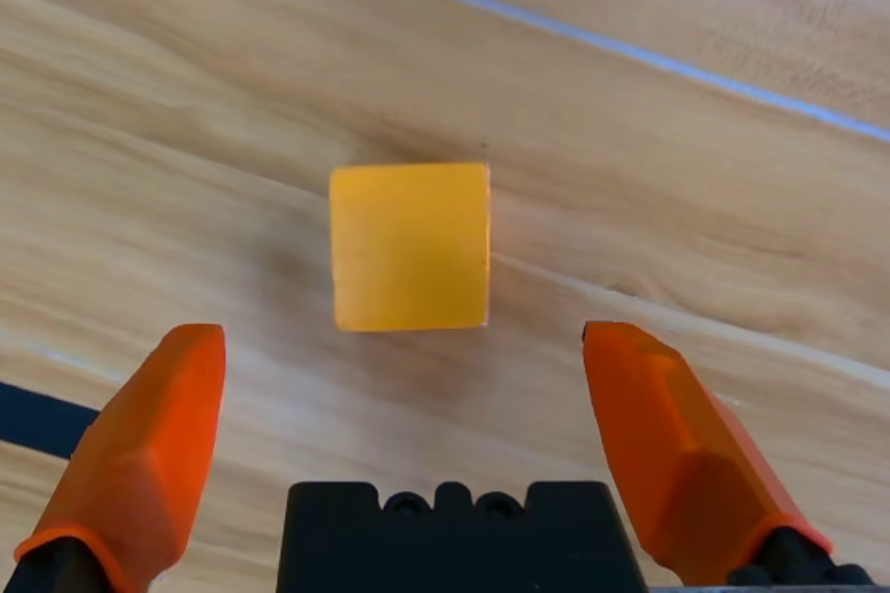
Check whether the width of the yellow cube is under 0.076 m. yes
